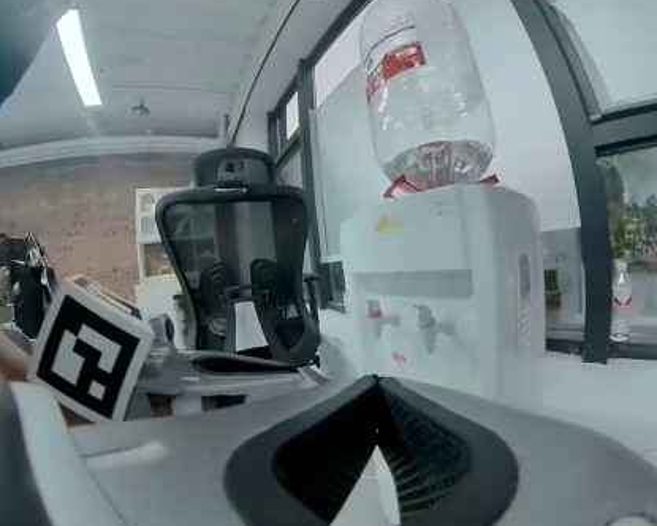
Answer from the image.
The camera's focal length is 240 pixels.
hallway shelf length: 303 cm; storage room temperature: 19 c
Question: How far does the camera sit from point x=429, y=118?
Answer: 314 mm

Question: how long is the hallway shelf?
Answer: the hallway shelf is 303 cm long.

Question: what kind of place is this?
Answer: it's an indoor room that looks like an office, with a brick wall at the back and windows on the right.

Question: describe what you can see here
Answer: a gripper is in front of a white water dispenser with a big clear bottle on top, with a black mesh office chair and a cube with a black and white marker to the left.

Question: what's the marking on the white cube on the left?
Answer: a black and white square marker pattern

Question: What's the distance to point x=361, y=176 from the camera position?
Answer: 1343 mm

